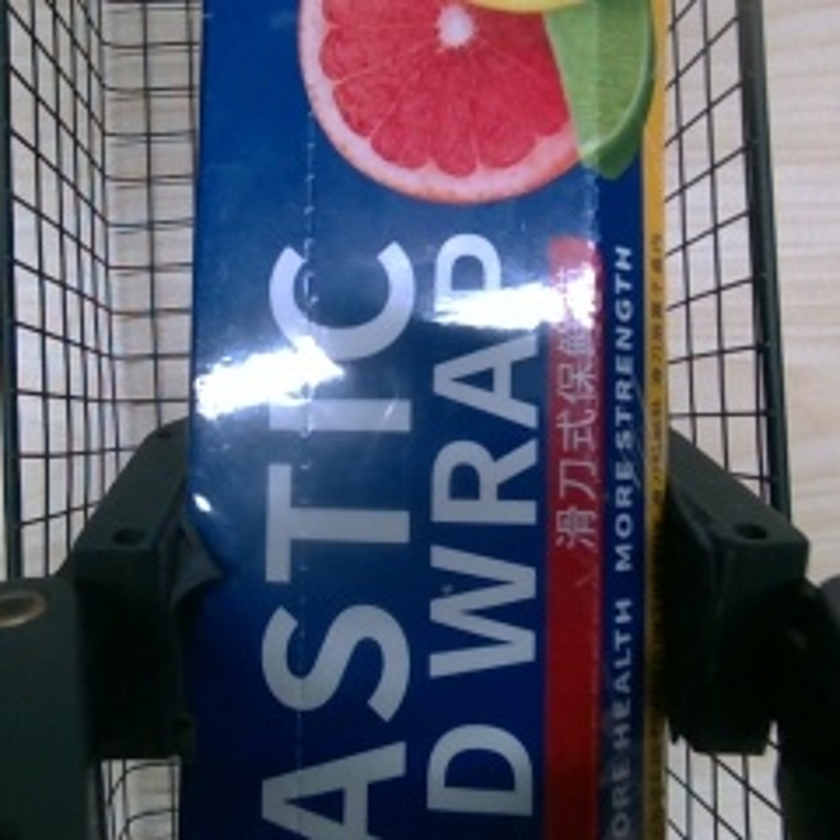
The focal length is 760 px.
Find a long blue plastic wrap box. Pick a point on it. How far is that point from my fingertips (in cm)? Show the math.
Where the fingertips would meet: at (397, 470), depth: about 11.4 cm
Long blue plastic wrap box: at (414, 435), depth: about 7.1 cm
Ahead = object depth - fingertip depth = 7.1 - 11.4 = -4.3 cm
Right of the fingertips: about -0.2 cm
Down from the fingertips: about -0.6 cm
Distance = sqrt(ahead^2 + right^2 + down^2) = sqrt((-4.3)^2 + (-0.2)^2 + (-0.6)^2) = 4.3 cm
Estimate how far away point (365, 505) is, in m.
0.071
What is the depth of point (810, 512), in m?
0.226
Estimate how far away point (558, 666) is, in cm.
6.9
